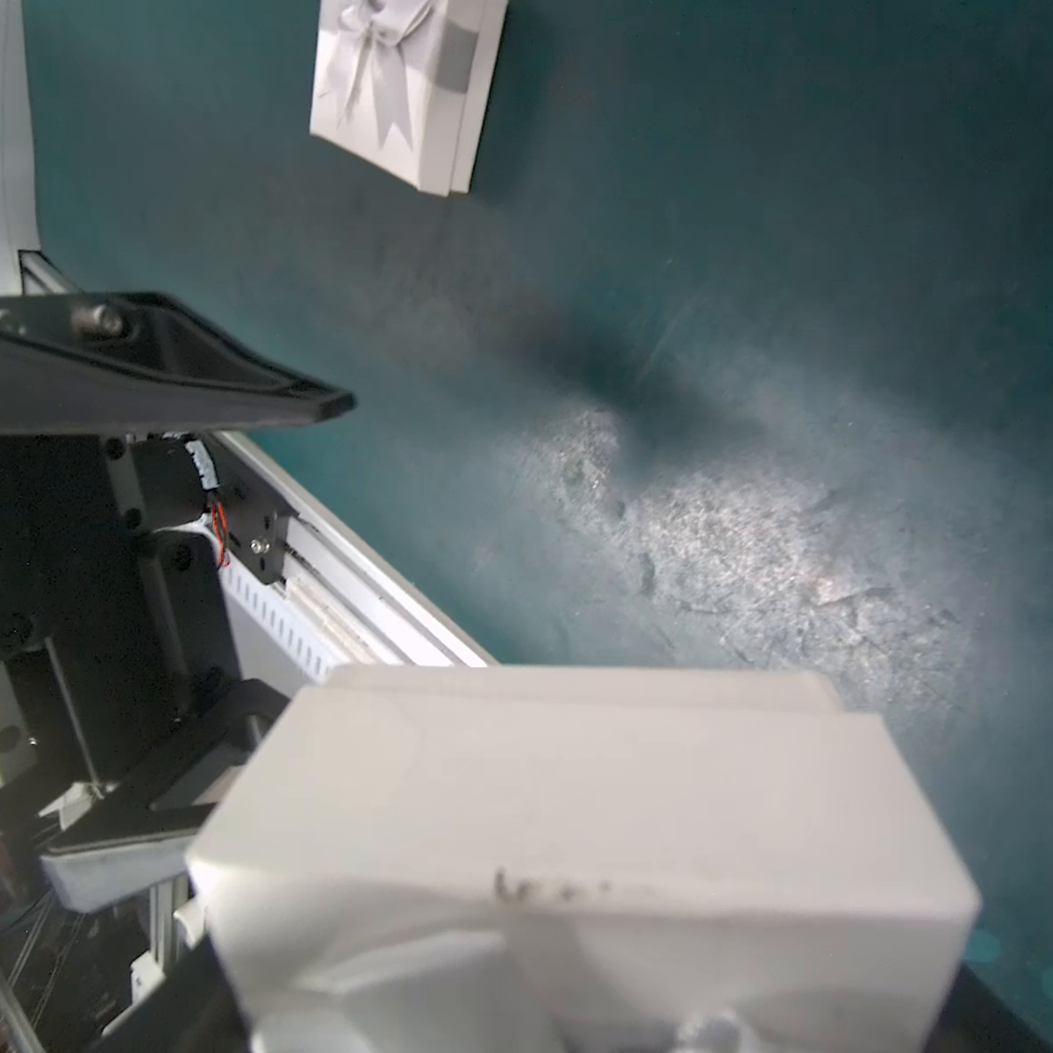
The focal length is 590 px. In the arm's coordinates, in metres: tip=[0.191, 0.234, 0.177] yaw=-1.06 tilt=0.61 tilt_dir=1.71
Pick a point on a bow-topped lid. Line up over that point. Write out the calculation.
Bow-topped lid: pixel (395, 92)
Spot straight below the gripper: (795, 561)
Gap right in the image ≈ -0.162 m
Gap up in the image ≈ 0.167 m
Image right, in the arm's axes = (cos(yaw), sin(yaw)) = (cos(-1.06), sin(-1.06)) = (0.489, -0.872)
Image up, in the arm's axes = (-sin(yaw), cos(yaw)) = (0.872, 0.489)
Move = gap right · image right + gap up · image up = -0.162 · (0.489, -0.872) + 0.167 · (0.872, 0.489) = (0.066, 0.223) m
Goal = tip + move = (0.191, 0.234) + (0.066, 0.223) = (0.257, 0.457) m
Distance to move = √(0.066² + 0.223²) = 0.233 m
Lined up to begin with (within 0.02 m)? 0.233 ≥ 0.02, so no
